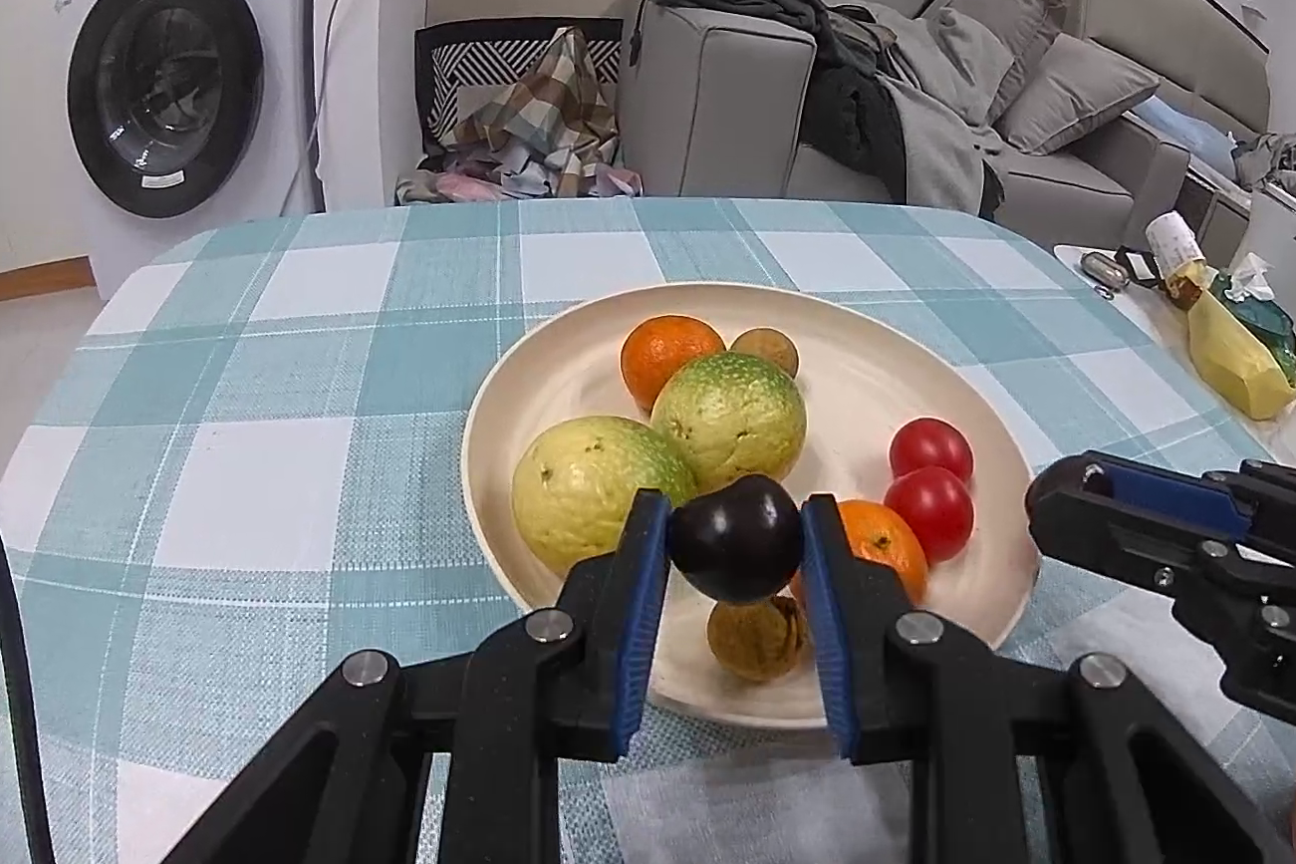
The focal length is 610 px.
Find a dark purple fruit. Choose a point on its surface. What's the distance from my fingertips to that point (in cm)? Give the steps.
Where the fingertips would meet: at (731, 509), depth ≈ 13.1 cm
Dark purple fruit: at (737, 537), depth ≈ 10.9 cm
Ahead = object depth − fingertip depth = 10.9 − 13.1 = -2.2 cm
Right of the fingertips ≈ 0.1 cm
Down from the fingertips ≈ 0.0 cm
Straight-line distance = √(ahead² + right² + down²) = √((-2.2)² + 0.1² + 0.0²) = 2.2 cm
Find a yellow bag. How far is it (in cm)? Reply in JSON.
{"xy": [1235, 362], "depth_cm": 47.1}
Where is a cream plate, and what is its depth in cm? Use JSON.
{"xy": [864, 380], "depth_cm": 26.6}
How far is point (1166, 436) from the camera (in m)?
0.282
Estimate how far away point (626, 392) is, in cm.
23.6
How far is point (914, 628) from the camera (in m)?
0.078
